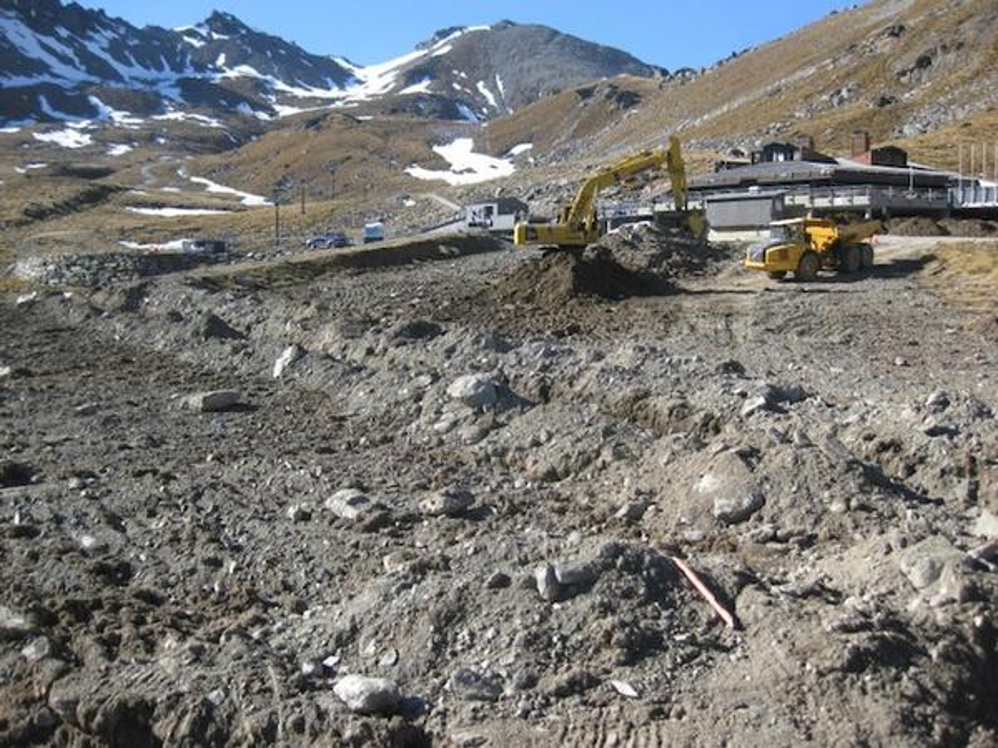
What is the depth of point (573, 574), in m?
7.672
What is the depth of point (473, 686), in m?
6.922
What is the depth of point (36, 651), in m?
7.770
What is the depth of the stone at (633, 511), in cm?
1016.4
